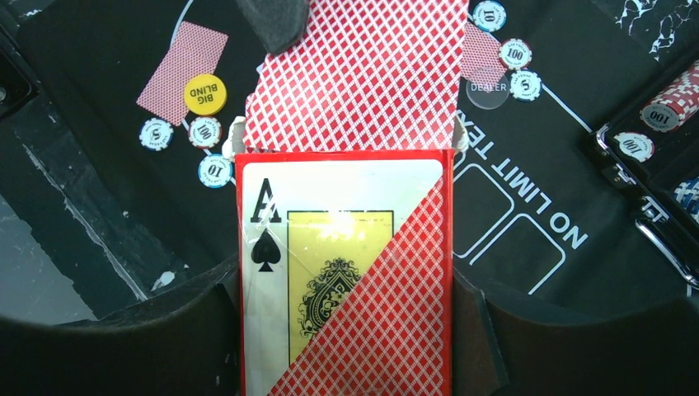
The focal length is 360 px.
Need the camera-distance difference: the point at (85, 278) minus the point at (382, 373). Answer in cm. My estimate is 29.8cm.
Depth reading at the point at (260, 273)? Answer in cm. Its depth is about 10.6cm.
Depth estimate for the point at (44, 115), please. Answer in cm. The depth is 42.7cm.
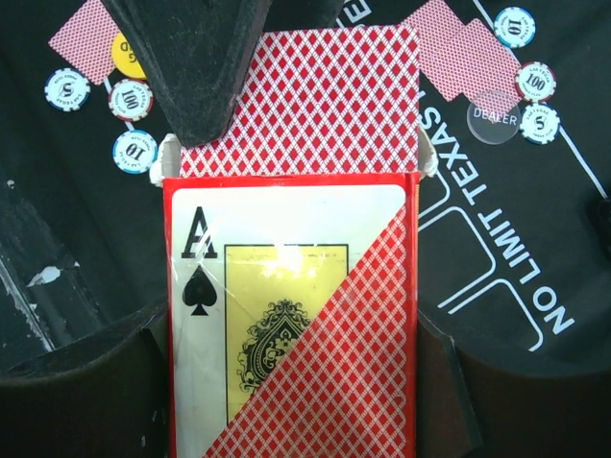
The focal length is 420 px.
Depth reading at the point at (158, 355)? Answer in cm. Its depth is about 8.3cm.
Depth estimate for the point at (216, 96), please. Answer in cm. The depth is 10.1cm.
